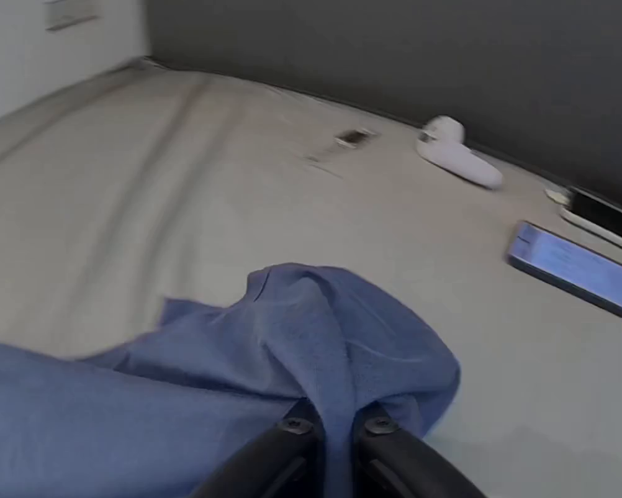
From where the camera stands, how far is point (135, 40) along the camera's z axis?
1.007 metres

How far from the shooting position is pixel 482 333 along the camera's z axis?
24.3 centimetres

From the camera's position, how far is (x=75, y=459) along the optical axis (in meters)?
0.123

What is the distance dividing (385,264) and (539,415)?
17.5 cm

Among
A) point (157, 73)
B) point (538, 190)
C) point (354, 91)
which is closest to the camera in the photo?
point (538, 190)

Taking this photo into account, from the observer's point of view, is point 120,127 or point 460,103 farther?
point 120,127

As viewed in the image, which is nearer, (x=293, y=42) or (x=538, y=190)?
(x=538, y=190)

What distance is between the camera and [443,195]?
1.275ft

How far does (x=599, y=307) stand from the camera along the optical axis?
10.04 inches

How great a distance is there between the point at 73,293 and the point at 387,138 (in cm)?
45.2

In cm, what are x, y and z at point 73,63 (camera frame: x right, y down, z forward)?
(-80.0, -60.1, 89.9)

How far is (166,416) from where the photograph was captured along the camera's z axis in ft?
0.430

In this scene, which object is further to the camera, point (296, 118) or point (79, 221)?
point (296, 118)

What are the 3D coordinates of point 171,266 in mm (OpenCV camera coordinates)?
(-121, 15, 293)

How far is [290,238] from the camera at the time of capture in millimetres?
324

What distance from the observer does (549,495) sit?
14.5 centimetres

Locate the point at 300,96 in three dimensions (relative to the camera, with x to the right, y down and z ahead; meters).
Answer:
(-0.025, -0.302, 0.660)

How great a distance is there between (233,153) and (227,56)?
0.396 meters

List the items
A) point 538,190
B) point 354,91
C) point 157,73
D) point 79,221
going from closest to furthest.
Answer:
point 79,221
point 538,190
point 354,91
point 157,73

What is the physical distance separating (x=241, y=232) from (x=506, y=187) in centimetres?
33.5

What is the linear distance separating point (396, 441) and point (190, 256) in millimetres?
263

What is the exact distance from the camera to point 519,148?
408 millimetres

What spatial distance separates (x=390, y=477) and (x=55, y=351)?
0.263m
